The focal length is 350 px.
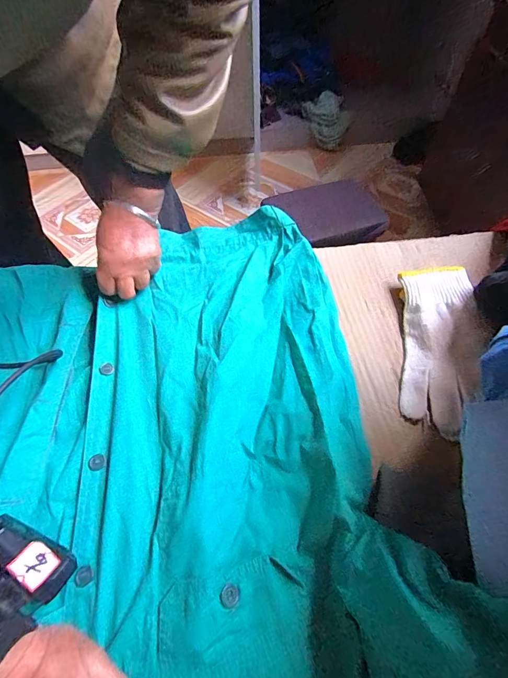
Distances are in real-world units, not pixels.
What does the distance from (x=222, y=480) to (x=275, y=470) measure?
4.9 centimetres

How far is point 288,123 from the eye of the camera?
1.551m

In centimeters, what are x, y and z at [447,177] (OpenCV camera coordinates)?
(66.8, -55.9, 122.0)

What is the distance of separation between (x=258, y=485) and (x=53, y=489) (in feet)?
0.629

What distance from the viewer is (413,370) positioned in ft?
1.266

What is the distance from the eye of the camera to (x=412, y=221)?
1365 millimetres

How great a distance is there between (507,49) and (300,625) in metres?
1.280

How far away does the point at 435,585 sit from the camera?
0.214 meters

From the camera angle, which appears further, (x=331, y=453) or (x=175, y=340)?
(x=175, y=340)

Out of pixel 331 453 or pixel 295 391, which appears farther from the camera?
pixel 295 391

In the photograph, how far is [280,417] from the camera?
342mm

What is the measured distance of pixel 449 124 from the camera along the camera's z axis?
118.1 centimetres

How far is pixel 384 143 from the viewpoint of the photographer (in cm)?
147.8

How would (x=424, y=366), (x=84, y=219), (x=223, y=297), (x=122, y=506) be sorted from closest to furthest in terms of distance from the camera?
(x=122, y=506)
(x=424, y=366)
(x=223, y=297)
(x=84, y=219)

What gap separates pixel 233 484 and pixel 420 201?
137.9 centimetres

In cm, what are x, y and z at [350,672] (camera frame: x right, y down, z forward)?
(6.8, 23.5, 24.8)

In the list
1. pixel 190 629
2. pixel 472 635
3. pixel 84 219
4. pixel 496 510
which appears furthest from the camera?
pixel 84 219

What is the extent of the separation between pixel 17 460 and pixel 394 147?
1.649 meters

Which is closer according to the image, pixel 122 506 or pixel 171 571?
pixel 171 571

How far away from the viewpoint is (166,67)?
29.7 cm

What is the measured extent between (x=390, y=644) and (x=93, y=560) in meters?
0.232

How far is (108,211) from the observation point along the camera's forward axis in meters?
0.392

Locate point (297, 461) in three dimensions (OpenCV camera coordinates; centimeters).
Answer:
(3.9, 11.1, 32.0)
